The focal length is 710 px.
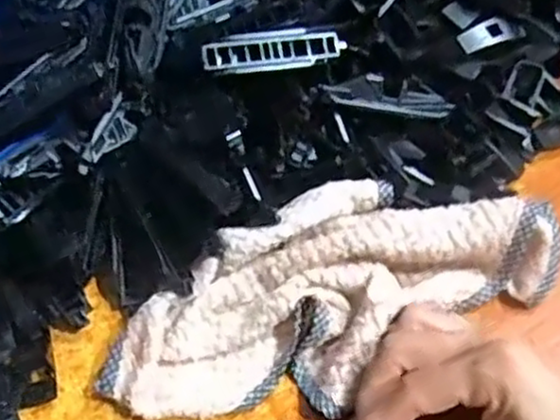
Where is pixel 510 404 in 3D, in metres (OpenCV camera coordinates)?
(0.088, 0.074, 0.273)

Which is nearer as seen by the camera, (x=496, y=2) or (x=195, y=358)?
(x=195, y=358)

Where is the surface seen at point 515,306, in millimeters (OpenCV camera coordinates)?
(117, 48, 357)

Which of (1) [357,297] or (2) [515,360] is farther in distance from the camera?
(1) [357,297]

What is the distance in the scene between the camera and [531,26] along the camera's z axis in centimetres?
40.5

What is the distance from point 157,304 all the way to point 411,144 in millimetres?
160

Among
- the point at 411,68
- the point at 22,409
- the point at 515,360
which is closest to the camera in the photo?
the point at 515,360

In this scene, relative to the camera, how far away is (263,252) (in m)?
0.354

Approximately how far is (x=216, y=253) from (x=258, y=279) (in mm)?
25

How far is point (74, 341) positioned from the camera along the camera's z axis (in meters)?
0.371

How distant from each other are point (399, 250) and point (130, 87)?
0.163 meters

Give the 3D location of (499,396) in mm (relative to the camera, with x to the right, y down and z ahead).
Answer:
(84, 72, 275)

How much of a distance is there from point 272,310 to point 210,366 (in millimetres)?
42

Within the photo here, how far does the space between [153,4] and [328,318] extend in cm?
19.9

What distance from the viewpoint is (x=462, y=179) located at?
1.267ft

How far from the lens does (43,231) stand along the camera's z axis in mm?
369

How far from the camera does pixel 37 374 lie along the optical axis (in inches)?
13.96

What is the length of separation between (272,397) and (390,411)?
67mm

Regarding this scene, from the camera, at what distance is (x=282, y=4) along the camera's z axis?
387 millimetres

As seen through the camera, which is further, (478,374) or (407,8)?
(407,8)

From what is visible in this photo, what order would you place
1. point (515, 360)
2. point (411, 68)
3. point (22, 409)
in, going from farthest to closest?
point (411, 68)
point (22, 409)
point (515, 360)

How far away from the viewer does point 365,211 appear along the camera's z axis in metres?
0.363

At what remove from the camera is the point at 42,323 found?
36.2 cm
